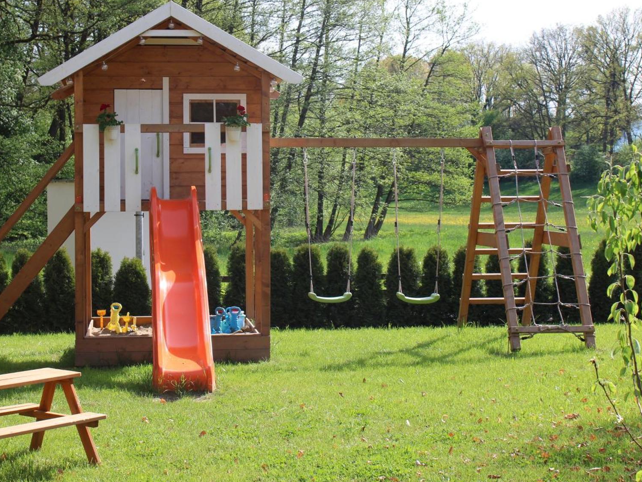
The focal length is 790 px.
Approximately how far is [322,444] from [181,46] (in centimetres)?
631

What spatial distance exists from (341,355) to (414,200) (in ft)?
66.1

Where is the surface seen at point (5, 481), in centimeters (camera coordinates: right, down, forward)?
(-214, 163, 531)

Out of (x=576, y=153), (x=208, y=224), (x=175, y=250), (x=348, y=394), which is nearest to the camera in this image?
(x=348, y=394)

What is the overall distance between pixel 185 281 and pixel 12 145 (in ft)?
50.8

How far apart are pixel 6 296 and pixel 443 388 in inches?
217

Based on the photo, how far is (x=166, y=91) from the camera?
10.5 m

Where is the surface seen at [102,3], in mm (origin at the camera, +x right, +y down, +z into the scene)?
(-6359, -6892, 22680)

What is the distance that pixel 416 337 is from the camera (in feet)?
39.7

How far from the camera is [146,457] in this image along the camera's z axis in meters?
5.91

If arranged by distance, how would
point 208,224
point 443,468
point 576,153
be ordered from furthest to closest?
1. point 576,153
2. point 208,224
3. point 443,468

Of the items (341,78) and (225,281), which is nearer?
(225,281)

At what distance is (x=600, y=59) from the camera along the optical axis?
3732 cm

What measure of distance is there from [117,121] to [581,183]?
3023 centimetres

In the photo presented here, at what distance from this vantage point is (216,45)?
1040 centimetres

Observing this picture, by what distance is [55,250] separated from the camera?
9838 millimetres

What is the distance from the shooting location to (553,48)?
133ft

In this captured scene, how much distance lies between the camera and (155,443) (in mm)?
6221

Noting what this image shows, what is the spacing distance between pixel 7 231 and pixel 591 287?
9974mm

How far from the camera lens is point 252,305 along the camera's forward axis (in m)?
11.9

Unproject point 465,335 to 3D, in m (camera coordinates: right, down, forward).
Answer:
(2.17, 1.41, 11.85)

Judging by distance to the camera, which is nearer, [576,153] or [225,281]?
[225,281]

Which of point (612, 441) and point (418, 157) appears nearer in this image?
point (612, 441)
